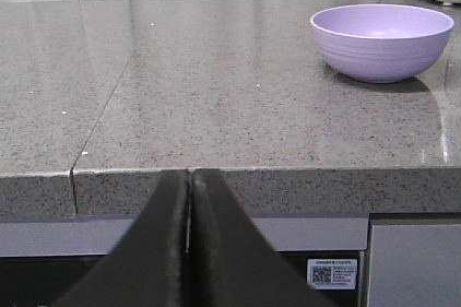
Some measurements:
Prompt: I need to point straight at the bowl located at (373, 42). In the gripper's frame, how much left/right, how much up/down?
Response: 16.7 centimetres right; 8.0 centimetres down.

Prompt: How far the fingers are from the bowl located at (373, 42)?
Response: About 41.2 centimetres.

